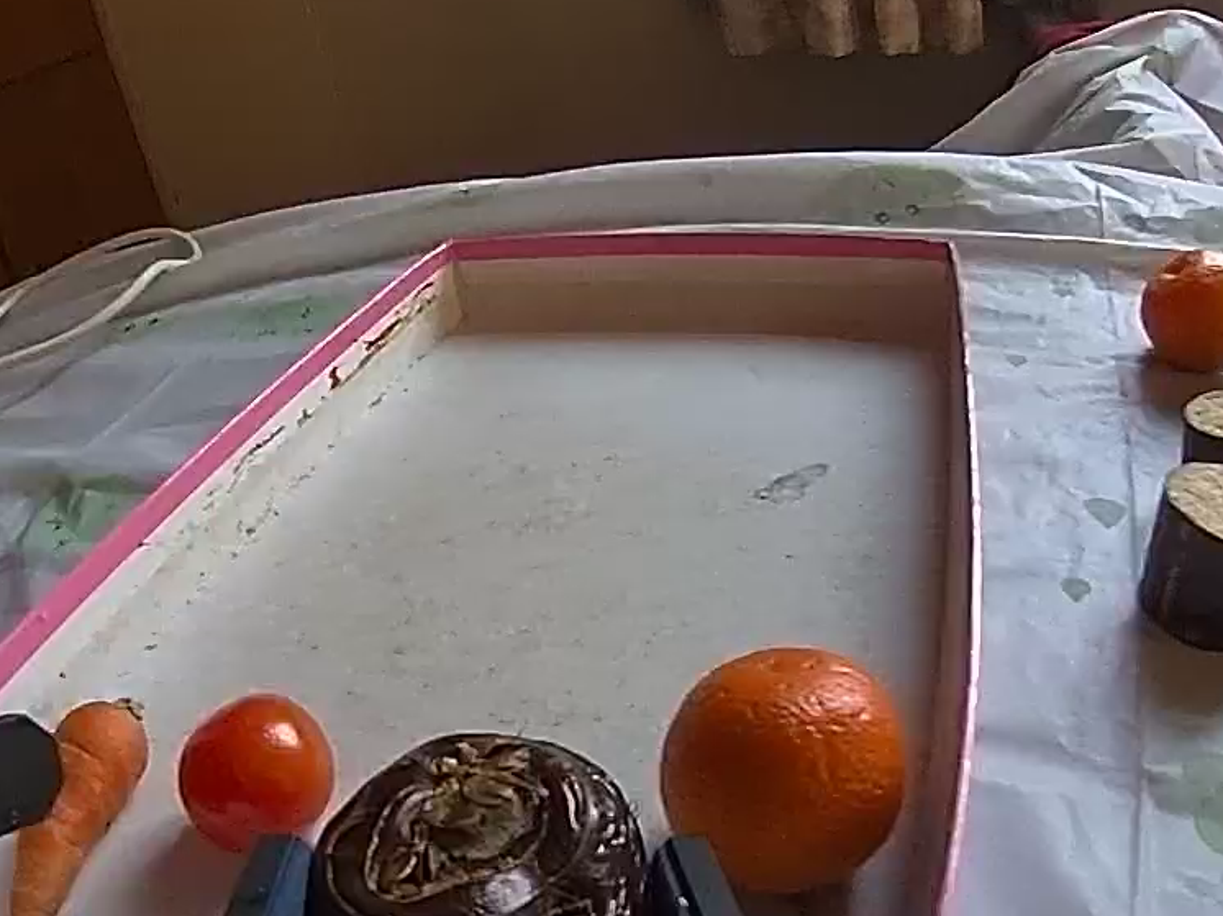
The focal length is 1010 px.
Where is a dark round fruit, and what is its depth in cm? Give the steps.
Pixel: (481, 888)
Edges: (310, 895), (645, 895)
Span in pixels = 645 - 310 = 335 px
Physical span ≈ 3.8 cm
Depth = focal length * physical span / span in pixels = 1010 * 3.8 / 335 = 11.5 cm
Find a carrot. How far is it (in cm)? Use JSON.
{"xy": [97, 741], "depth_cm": 19.5}
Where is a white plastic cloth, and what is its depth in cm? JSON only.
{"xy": [1218, 903], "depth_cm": 12.7}
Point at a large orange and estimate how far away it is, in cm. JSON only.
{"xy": [781, 764], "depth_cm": 13.7}
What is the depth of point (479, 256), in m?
0.362
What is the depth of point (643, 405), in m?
0.293
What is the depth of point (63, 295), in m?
0.569
